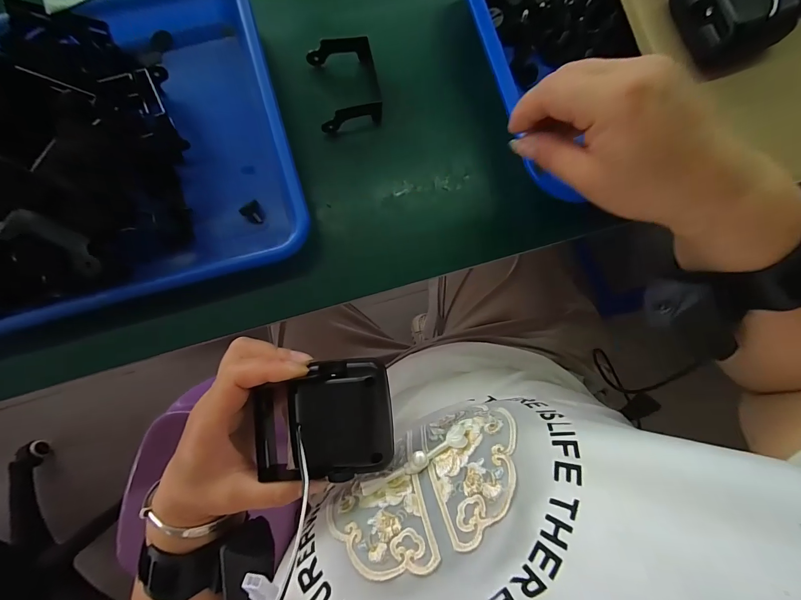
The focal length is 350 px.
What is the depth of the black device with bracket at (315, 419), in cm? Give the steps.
Edge pixels: (253, 420), (392, 420)
Actual size ~ 8.7 cm
Apparent size = 392 - 253 = 139 px
Depth = focal length * actual size / apparent size = 350 * 8.7 / 139 = 21.9 cm
